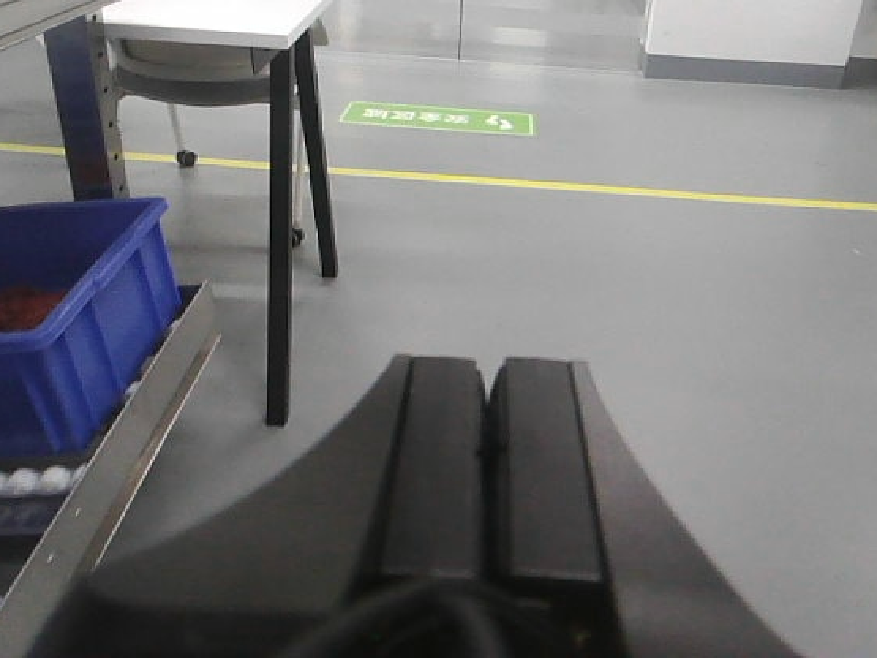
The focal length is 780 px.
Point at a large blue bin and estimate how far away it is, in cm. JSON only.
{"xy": [59, 377], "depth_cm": 91.3}
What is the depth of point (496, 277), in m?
2.073
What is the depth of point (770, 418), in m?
1.592
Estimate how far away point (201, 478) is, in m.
1.377
